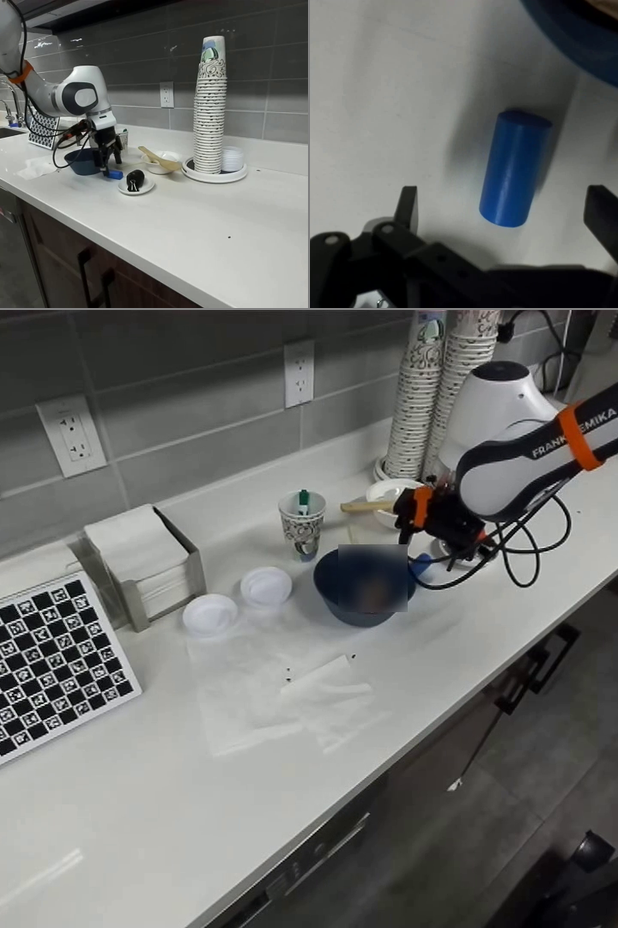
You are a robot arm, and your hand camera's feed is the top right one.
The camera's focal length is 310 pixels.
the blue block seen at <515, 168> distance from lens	16.1 cm
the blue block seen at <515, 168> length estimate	6.4 cm
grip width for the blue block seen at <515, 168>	2.9 cm
